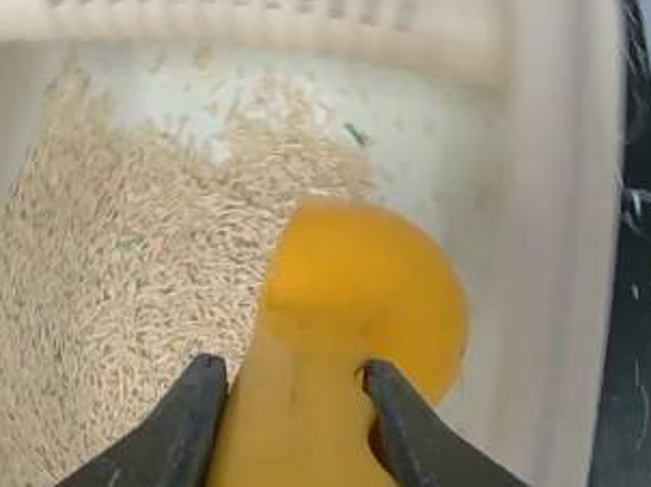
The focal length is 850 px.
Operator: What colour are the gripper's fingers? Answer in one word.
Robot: Black
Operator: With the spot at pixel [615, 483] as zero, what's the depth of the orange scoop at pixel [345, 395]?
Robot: -220mm
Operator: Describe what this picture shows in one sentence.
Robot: A gripper with dark fingers is holding a yellow-orange scoop-like tool over a pale container partly filled with small tan grains.
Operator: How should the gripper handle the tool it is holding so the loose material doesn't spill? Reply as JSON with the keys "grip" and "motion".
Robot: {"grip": "keep a firm, steady hold on the handle", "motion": "push slowly into the grains, then lift gently and keep it level"}
